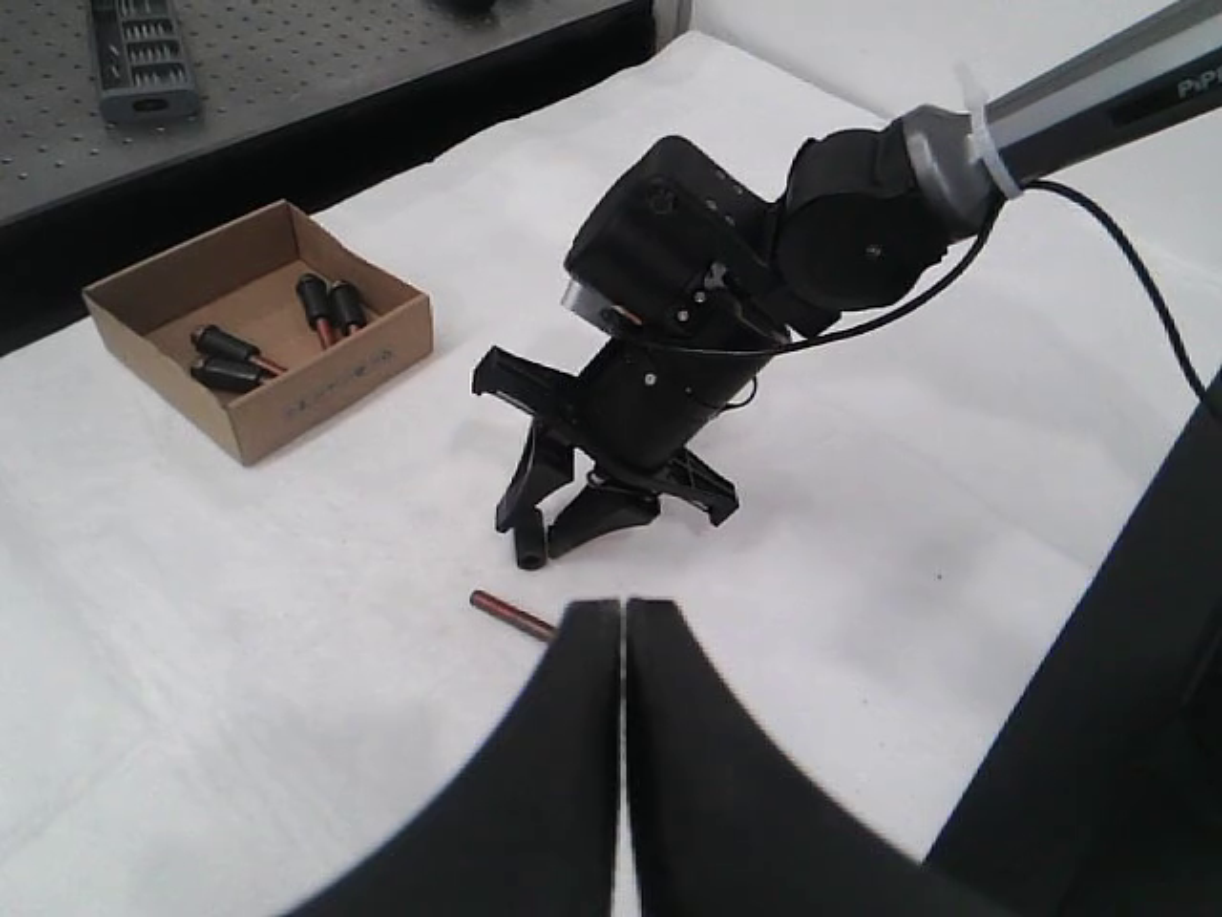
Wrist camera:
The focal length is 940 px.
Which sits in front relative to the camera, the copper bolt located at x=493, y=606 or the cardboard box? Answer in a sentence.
When the copper bolt located at x=493, y=606 and the cardboard box are compared by distance to the camera, the closer is the copper bolt.
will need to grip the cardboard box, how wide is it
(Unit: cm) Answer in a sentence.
The span of the cardboard box from edge to edge is 15.6 centimetres.
